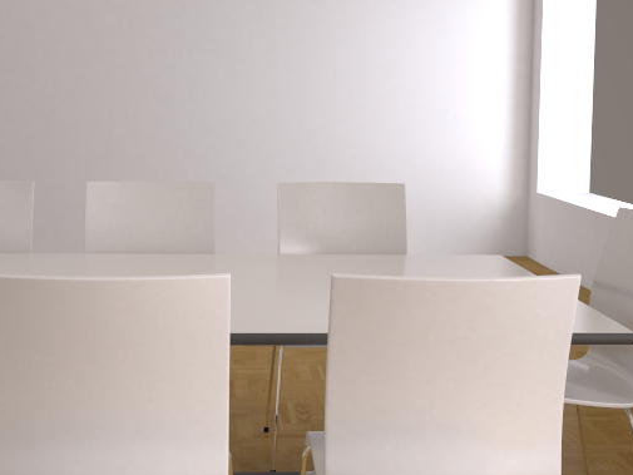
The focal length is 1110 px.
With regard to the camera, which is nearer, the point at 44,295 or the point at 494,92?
the point at 44,295

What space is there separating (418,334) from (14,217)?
2284mm

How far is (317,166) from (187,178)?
1000 millimetres

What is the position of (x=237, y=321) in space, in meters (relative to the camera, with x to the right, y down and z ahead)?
(-0.19, 0.20, 2.63)

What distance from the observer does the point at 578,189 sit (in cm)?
848

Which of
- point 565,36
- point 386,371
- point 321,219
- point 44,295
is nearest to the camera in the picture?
point 44,295

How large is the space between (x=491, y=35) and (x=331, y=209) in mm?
4783

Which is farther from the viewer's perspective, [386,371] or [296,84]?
[296,84]

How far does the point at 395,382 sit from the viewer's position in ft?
7.09

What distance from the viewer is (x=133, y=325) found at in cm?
205

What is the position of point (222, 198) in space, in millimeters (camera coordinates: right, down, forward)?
(-719, -298, 8464)

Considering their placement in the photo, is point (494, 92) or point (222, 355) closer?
point (222, 355)

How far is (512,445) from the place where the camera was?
222cm

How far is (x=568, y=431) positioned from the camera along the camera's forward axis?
4.25m

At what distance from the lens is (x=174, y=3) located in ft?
27.0

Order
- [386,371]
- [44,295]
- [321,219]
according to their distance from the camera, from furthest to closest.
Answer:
[321,219]
[386,371]
[44,295]

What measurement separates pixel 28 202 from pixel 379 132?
15.8ft

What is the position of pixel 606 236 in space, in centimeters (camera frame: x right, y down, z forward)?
(180, -1, 698)

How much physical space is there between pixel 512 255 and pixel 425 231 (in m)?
0.71

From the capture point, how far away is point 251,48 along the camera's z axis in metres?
8.33

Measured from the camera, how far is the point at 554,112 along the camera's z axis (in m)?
8.38

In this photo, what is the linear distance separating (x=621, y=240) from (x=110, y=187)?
5.95 ft

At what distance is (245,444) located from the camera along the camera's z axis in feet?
13.2
